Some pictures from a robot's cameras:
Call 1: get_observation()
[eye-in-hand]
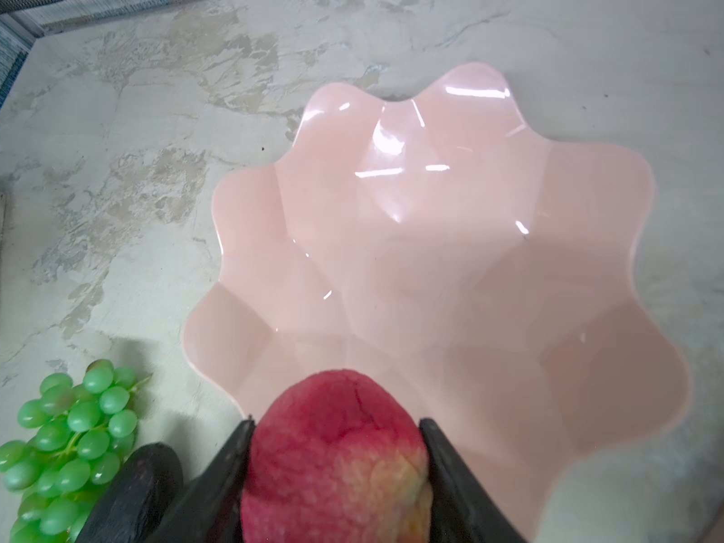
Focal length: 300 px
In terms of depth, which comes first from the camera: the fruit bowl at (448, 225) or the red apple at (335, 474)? red apple
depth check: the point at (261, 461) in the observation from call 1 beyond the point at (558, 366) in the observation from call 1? No.
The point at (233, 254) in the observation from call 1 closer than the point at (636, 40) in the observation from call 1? Yes.
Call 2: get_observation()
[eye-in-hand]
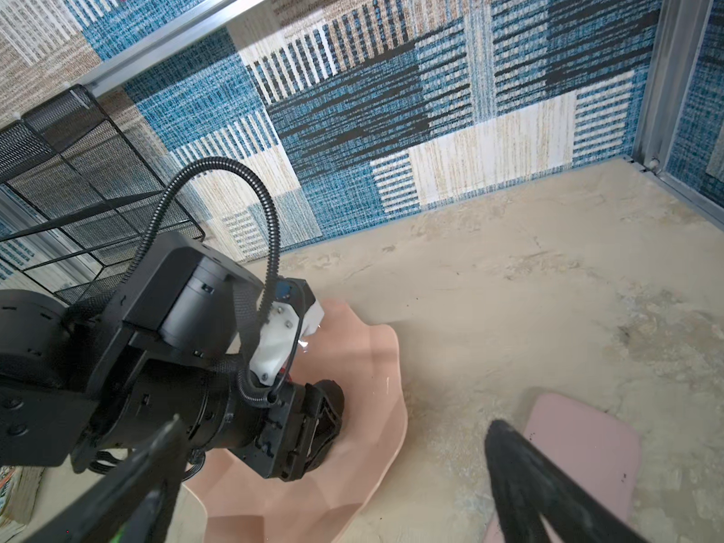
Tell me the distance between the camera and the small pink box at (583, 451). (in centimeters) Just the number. 24.5
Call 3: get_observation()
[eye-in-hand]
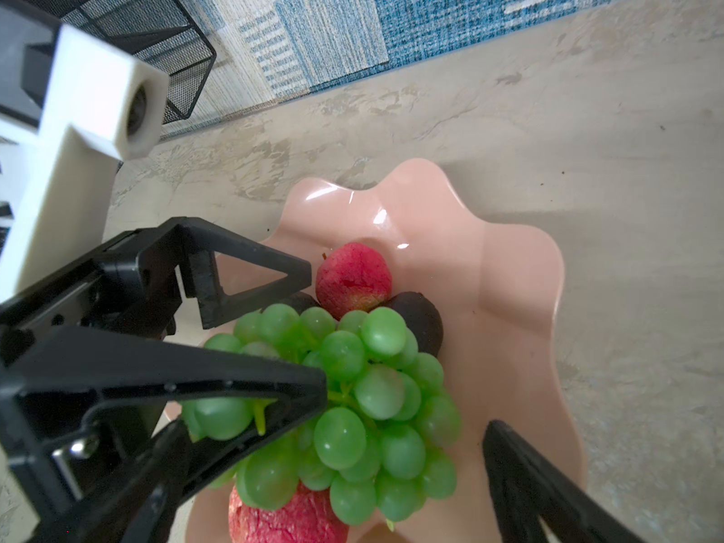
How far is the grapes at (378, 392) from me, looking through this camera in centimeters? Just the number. 12.0
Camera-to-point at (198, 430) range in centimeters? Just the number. 9.5
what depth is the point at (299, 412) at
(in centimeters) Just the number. 10.2
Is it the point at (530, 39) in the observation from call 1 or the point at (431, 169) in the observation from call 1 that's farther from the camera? point at (530, 39) in the observation from call 1
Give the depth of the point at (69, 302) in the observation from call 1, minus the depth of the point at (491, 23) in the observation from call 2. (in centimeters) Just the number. -14.6
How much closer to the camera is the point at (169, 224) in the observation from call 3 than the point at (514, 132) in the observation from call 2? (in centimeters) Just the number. 36.2
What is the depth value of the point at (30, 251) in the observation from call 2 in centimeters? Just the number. 64.3
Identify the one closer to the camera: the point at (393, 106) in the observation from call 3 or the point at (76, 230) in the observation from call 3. point at (76, 230) in the observation from call 3
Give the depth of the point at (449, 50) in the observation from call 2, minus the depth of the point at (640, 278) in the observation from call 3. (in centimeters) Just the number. 25.4
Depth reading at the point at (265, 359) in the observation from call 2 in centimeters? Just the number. 22.5
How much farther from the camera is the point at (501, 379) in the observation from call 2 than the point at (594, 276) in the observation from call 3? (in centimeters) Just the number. 11.9
